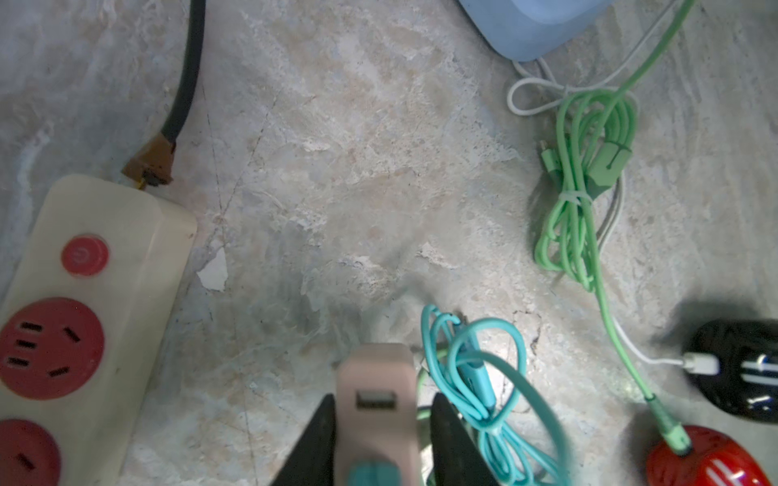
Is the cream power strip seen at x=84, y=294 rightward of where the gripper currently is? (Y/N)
N
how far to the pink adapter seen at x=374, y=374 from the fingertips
2.5 cm
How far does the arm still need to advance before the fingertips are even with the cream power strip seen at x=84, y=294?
2.9 cm
